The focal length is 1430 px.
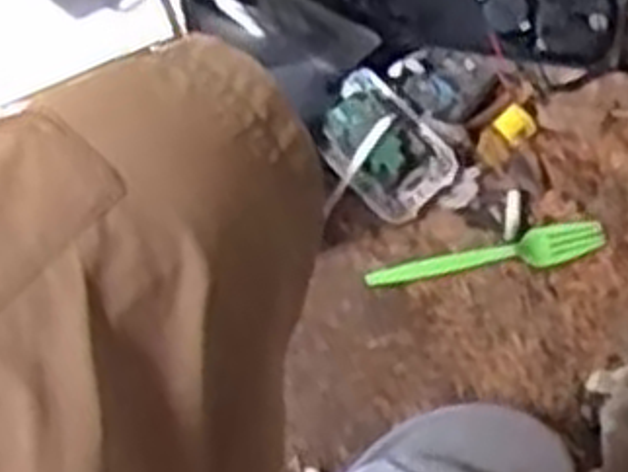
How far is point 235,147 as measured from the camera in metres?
0.469

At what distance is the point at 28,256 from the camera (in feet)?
1.477

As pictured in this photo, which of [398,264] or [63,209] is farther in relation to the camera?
[398,264]

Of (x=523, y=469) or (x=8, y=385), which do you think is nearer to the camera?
(x=8, y=385)

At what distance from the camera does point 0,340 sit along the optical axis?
1.471 feet

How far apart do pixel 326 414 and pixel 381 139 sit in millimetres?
186

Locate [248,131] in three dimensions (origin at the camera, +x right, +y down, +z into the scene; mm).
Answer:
(-22, -35, 475)

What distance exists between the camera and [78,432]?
17.69 inches

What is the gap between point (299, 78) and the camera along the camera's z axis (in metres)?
1.001

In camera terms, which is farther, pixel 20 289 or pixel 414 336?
pixel 414 336

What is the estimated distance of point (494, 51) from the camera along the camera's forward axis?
952 millimetres

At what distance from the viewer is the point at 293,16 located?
968 millimetres

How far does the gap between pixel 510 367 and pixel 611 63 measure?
21.1 centimetres

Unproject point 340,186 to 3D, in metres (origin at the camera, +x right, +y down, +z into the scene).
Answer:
(0.018, -0.034, 0.966)

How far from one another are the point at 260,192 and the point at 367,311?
482mm

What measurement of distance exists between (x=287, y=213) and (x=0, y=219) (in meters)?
0.091

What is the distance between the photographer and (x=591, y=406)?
0.920 m

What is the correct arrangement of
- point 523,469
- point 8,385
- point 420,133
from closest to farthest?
point 8,385, point 523,469, point 420,133

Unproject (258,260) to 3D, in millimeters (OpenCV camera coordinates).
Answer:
(-18, 8, 471)

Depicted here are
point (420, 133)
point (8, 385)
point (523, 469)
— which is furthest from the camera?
point (420, 133)

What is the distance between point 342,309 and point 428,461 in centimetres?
11.8

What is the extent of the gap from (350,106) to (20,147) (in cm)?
52.5

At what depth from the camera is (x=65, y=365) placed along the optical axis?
1.475 ft
